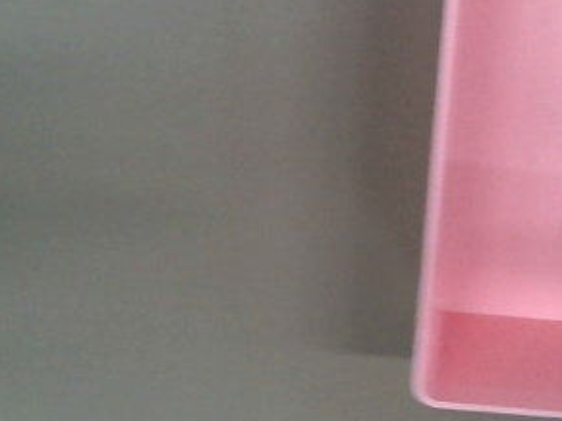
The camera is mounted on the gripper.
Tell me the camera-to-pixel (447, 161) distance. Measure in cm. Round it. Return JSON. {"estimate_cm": 48}
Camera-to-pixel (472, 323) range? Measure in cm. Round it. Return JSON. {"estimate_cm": 50}
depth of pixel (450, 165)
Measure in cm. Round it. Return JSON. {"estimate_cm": 48}
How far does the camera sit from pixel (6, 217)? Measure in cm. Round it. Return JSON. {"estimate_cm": 55}
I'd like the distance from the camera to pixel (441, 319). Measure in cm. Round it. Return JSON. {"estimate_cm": 51}
